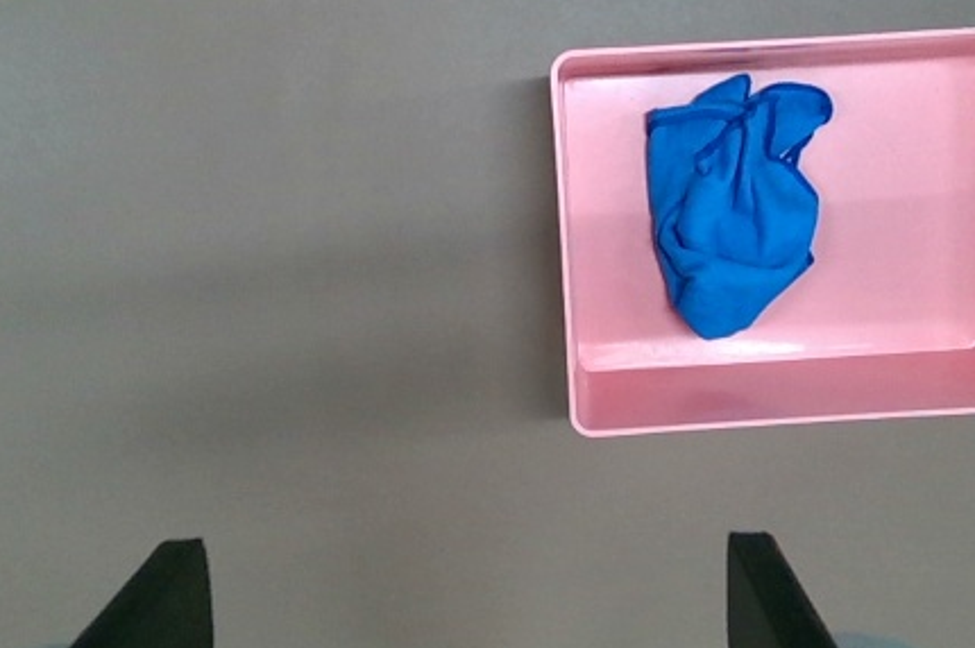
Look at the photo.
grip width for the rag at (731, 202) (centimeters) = 11.6
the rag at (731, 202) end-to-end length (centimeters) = 17.7
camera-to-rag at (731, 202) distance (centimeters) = 60.4
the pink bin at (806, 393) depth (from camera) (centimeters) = 59.5
